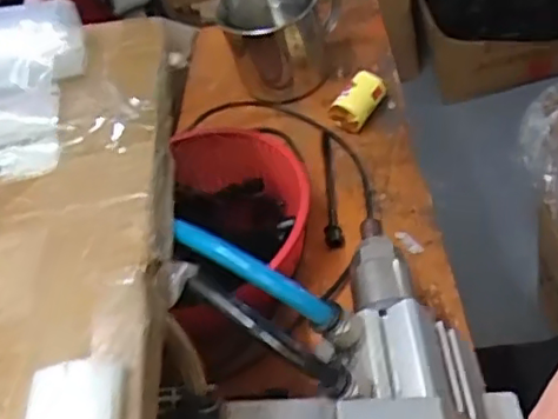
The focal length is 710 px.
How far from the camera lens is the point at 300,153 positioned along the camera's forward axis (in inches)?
19.36

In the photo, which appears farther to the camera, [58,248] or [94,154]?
[94,154]

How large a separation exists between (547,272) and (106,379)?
2.764ft

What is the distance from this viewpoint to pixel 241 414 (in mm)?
317

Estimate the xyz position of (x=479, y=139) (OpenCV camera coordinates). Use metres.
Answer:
(0.487, -0.170, 1.691)

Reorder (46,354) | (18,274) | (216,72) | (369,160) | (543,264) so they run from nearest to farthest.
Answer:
(46,354), (18,274), (369,160), (216,72), (543,264)

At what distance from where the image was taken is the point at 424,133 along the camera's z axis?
5.356ft

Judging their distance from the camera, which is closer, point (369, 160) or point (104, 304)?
point (104, 304)

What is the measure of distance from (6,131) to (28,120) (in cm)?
1.1

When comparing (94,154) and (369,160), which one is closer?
(94,154)

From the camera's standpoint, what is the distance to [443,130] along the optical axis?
1.626 metres

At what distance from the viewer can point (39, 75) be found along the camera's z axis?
0.328 m

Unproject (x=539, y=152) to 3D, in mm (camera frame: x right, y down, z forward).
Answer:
(321, -70, 851)

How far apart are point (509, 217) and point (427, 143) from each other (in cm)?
32.3

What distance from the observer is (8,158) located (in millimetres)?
319

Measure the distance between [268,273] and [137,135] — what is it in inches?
3.52

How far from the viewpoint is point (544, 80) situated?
5.052 feet

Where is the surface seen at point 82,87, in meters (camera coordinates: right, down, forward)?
(-0.090, -0.056, 0.342)

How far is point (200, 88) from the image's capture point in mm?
568

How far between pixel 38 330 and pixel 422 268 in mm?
213

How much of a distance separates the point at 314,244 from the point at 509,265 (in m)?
1.122

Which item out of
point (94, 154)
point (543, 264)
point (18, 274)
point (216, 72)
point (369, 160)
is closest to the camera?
point (18, 274)

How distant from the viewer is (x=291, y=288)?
27.2 cm
